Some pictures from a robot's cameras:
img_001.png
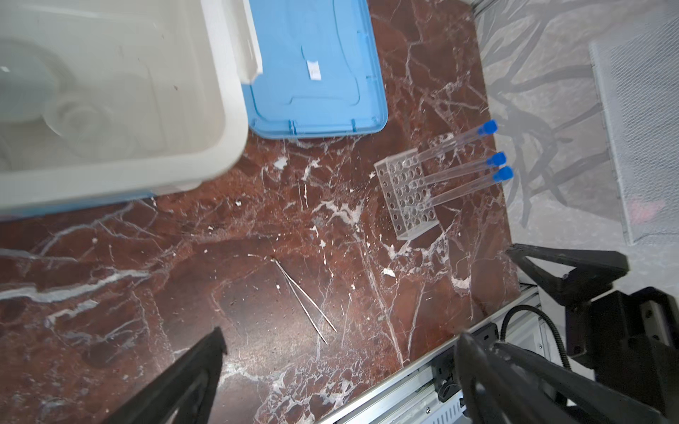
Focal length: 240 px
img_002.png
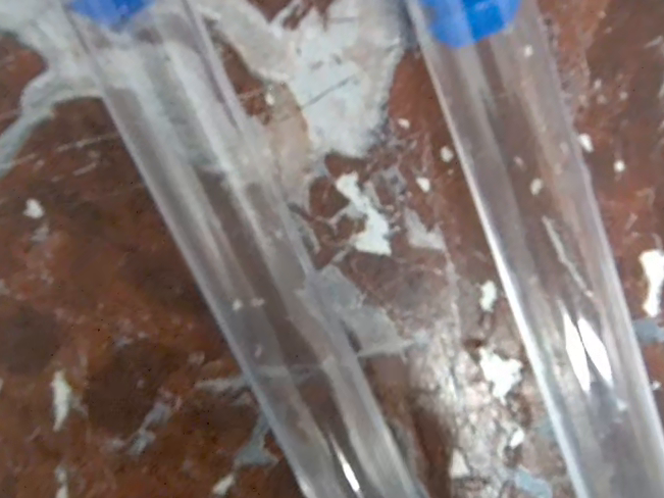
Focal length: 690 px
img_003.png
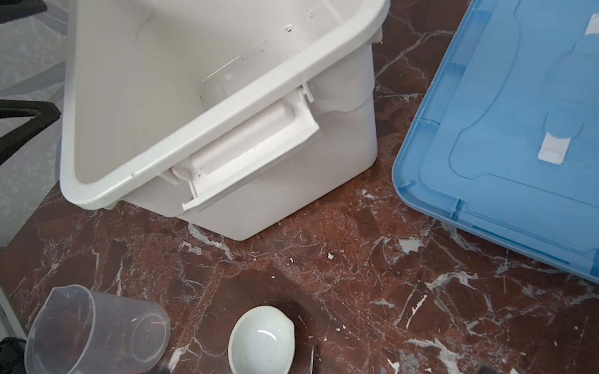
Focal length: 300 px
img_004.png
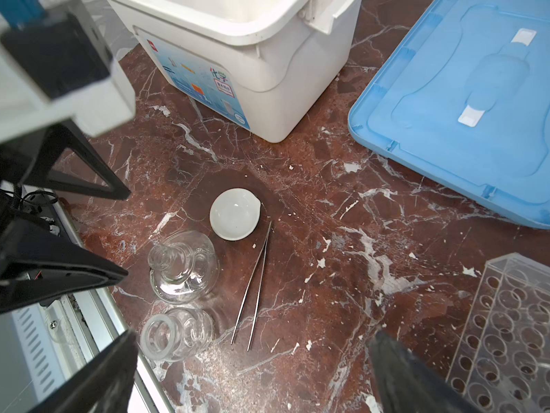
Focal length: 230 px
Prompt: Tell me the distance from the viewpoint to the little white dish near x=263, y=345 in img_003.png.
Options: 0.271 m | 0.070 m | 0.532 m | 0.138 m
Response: 0.271 m

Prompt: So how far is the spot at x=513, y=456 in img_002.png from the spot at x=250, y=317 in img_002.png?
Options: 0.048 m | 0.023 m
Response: 0.048 m

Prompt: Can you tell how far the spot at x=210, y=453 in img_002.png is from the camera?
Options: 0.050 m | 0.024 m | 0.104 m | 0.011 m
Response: 0.104 m

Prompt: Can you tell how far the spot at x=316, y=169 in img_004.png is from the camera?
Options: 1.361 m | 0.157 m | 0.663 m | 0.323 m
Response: 0.323 m

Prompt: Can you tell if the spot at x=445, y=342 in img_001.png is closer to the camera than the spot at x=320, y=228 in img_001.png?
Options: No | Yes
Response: No

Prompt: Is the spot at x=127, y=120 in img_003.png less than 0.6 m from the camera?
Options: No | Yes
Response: Yes

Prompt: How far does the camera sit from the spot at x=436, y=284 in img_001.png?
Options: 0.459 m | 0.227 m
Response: 0.459 m

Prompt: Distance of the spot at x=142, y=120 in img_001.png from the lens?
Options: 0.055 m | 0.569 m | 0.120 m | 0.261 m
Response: 0.261 m

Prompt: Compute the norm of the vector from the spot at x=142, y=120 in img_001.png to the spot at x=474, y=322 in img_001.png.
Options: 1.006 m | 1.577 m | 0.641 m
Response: 0.641 m

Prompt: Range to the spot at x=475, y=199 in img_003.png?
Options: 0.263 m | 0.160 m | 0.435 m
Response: 0.263 m

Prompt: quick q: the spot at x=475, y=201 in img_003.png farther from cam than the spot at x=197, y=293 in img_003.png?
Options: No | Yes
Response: No

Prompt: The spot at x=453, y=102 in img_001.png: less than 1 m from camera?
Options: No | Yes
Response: Yes

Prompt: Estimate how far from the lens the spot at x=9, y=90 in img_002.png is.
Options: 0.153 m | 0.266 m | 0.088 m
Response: 0.088 m

